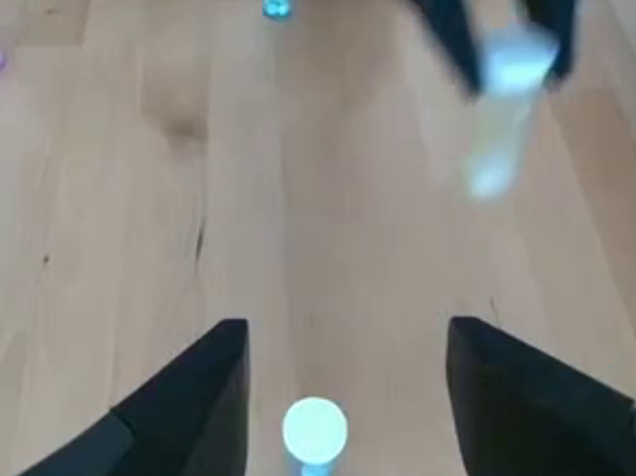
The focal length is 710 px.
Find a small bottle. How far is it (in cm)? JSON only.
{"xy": [313, 435], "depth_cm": 29.2}
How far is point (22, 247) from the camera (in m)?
0.416
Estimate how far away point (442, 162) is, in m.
0.458
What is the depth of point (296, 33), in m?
0.530
